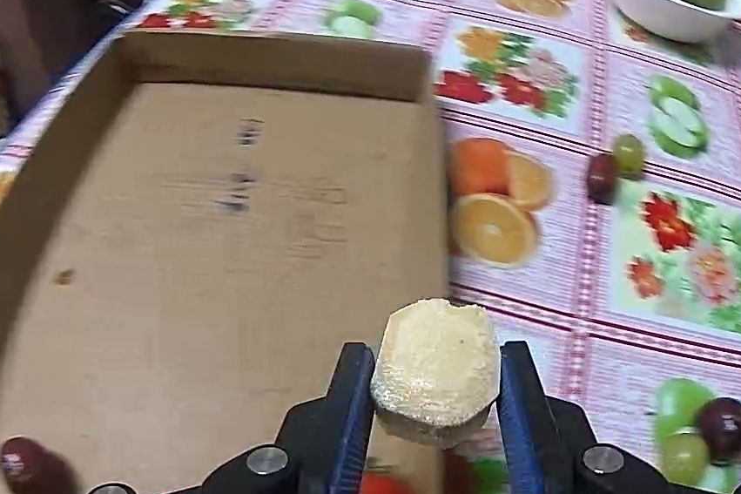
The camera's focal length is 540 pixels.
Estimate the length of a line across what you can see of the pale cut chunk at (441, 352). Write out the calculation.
Physical span ≈ 3.3 cm
Endpoints: (424, 443), (452, 302)
Apparent span = √((452 − 424)² + (443 − 302)²) = 144 px
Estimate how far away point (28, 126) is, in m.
0.280
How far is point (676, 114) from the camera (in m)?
0.351
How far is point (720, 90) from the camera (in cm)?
37.7
